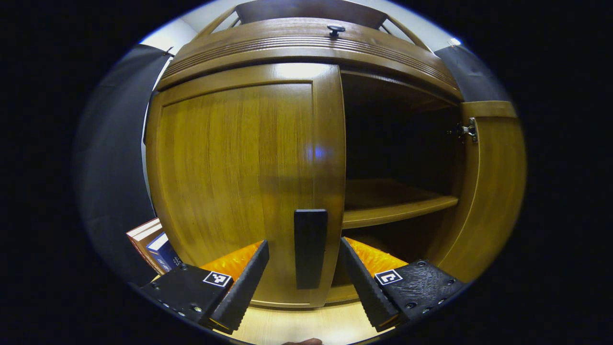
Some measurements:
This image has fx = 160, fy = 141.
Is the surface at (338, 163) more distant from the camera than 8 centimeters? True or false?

True

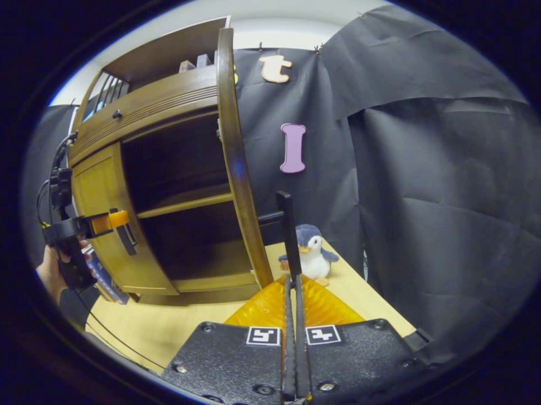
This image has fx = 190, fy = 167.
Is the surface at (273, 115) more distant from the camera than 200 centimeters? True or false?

False

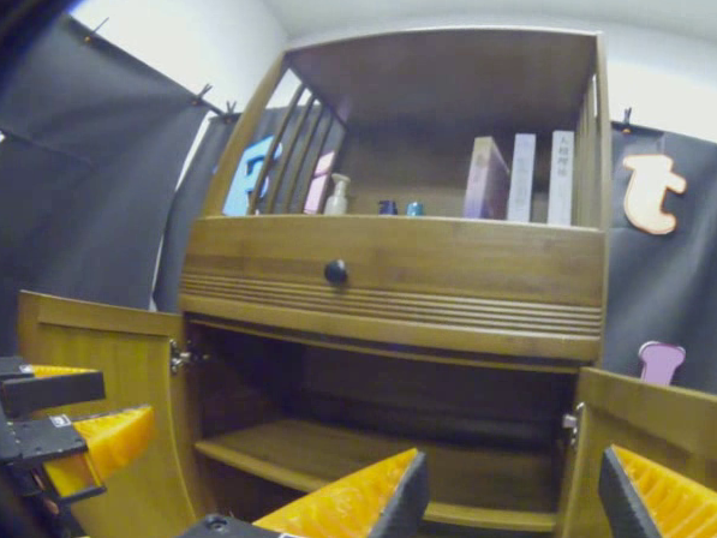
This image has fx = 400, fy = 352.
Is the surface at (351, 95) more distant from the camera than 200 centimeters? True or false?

False

